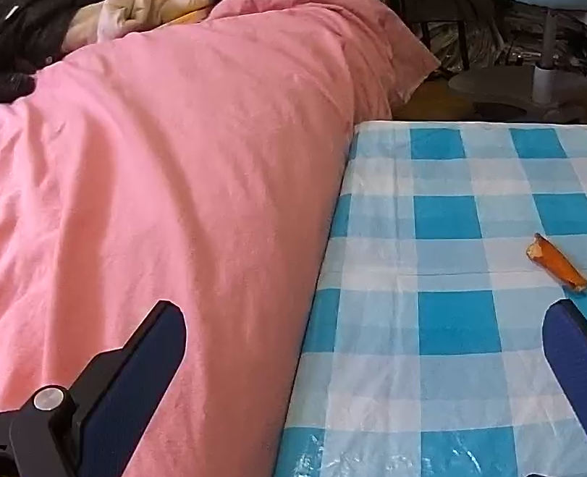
Query: How far off is point <562, 327> from point <63, 121>? [mm]
Result: 593 mm
Query: Depth reading at point <438, 286>? [mm]
Result: 317 mm
Query: Please compute the straight-line distance between point <237, 155> and point <360, 218>. [mm]
Result: 122 mm
Query: Estimate how far point <234, 239> lies from point <438, 286> in the physical scene. [mm]
Result: 153 mm
Query: camera to point <360, 218> distance pls
[mm]
Result: 379 mm
Query: Does point <234, 239> appear closer to the camera than point <237, 155> in this picture?
Result: Yep
Query: closer one? point <562, 327> / point <63, 121>
Result: Point <562, 327>
